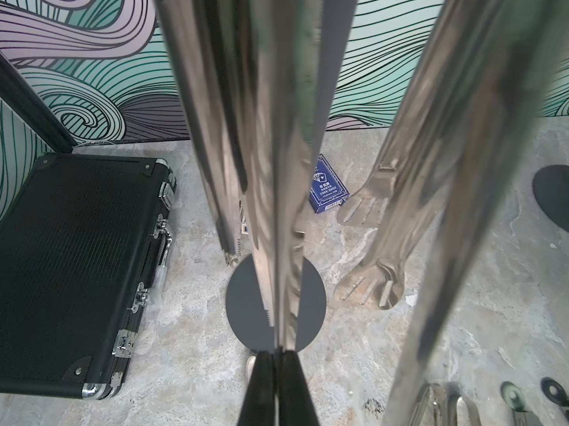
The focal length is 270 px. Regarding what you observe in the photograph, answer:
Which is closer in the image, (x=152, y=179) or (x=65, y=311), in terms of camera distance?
(x=65, y=311)

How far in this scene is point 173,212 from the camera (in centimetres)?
44.7

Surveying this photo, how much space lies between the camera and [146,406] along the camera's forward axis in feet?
1.086

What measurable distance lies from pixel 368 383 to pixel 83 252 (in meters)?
0.406

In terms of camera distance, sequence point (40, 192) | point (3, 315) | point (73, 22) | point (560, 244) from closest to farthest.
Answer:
1. point (3, 315)
2. point (73, 22)
3. point (40, 192)
4. point (560, 244)

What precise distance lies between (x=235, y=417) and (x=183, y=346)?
4.19 inches

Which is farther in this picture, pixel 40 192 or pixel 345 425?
pixel 40 192

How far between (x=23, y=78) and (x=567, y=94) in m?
0.984

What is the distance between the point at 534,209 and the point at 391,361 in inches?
13.70

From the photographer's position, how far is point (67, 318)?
12.33 inches

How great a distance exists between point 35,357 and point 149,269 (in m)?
0.144

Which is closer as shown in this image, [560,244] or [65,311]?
[65,311]

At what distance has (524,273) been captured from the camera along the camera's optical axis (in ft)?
1.346

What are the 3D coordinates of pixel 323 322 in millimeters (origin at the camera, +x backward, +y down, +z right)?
(-375, 143, 53)

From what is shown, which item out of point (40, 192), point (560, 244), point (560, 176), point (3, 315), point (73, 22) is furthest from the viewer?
point (560, 176)

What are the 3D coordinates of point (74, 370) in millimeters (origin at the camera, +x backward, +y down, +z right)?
(-290, 164, -235)

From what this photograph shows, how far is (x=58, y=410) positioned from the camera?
0.328m

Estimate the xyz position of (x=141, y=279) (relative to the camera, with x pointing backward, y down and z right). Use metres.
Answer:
(-0.348, 0.083, -0.191)

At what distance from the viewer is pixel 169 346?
1.183ft

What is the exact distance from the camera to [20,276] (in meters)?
0.335

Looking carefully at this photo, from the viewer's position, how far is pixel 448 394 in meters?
0.339

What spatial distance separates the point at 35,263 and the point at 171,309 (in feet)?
0.609

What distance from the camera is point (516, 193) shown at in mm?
473
